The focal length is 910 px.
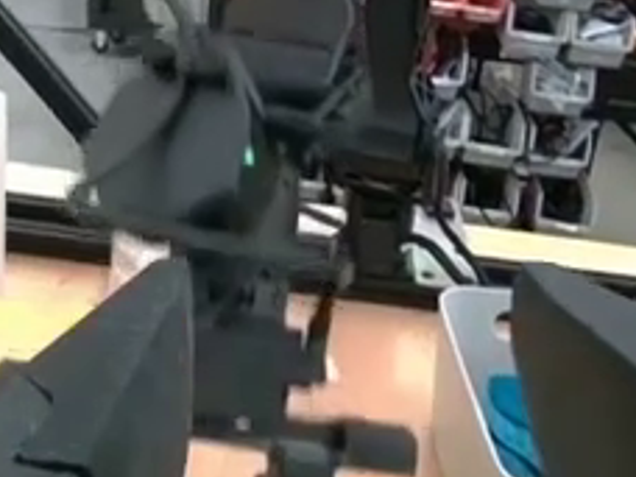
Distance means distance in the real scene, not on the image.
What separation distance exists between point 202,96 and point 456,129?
2.135 meters

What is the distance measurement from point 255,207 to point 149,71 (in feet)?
0.230

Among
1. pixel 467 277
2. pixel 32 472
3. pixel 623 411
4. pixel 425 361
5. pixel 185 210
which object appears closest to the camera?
pixel 32 472

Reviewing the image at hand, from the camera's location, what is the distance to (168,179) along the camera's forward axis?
12.93 inches

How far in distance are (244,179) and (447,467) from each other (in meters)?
0.251

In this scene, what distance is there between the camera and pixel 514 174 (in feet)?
7.841

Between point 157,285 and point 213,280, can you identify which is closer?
point 157,285

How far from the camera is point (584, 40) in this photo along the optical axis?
2.198m

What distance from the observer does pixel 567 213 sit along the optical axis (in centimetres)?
245.3

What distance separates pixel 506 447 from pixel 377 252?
9.22 inches

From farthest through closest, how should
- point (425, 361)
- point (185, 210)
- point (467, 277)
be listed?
point (467, 277) → point (425, 361) → point (185, 210)

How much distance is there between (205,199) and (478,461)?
212 mm

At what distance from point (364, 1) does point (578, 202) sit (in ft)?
7.006

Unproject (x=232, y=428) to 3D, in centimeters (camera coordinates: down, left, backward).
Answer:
(7.4, 3.4, -36.1)

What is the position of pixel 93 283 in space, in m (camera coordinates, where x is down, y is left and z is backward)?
(0.032, 0.168, -0.671)

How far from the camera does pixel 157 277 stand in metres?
0.098

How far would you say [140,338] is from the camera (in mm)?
81

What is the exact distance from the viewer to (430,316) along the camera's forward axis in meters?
0.696

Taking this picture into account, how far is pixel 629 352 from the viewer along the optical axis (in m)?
0.082

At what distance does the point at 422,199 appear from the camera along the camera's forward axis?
70.8cm

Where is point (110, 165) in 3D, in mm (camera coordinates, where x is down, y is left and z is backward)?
(-28, 78, -334)

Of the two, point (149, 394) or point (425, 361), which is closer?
point (149, 394)

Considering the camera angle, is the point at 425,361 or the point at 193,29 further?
the point at 425,361
